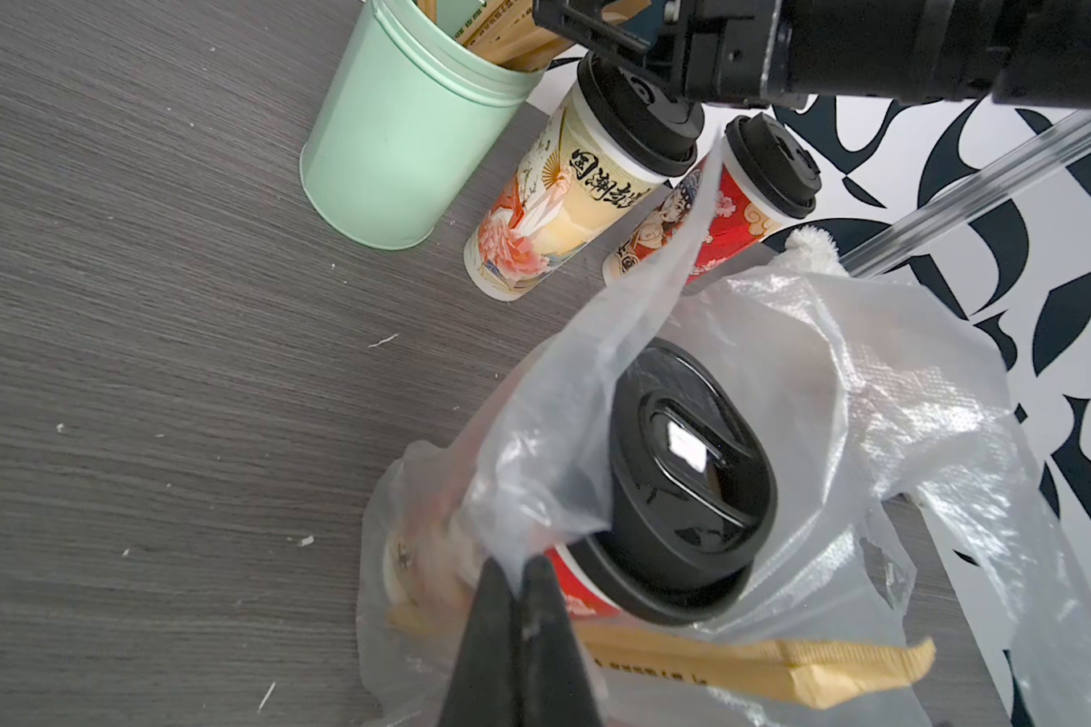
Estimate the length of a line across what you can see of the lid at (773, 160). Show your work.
Actual size ≈ 8.1 cm
Edges: (735, 118), (813, 204)
Apparent size = √((813 - 735)² + (204 - 118)²) = 116 px
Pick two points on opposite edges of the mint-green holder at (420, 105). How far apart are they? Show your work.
Actual size ≈ 9.5 cm
Edges: (340, 63), (502, 130)
Apparent size = √((502 - 340)² + (130 - 63)²) = 175 px
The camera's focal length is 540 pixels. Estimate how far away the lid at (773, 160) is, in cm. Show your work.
Distance = focal length · actual size / apparent size = 540 · 8.1 / 116 = 37.7 cm
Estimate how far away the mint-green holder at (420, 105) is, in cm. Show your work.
Distance = focal length · actual size / apparent size = 540 · 9.5 / 175 = 29.3 cm
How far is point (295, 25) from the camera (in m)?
0.44
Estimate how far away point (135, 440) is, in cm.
23.9
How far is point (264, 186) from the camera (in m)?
0.34
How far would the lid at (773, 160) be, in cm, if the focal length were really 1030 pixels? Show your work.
Distance = focal length · actual size / apparent size = 1030 · 8.1 / 116 = 71.9 cm
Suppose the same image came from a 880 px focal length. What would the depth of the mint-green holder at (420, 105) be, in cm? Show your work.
Distance = focal length · actual size / apparent size = 880 · 9.5 / 175 = 47.8 cm
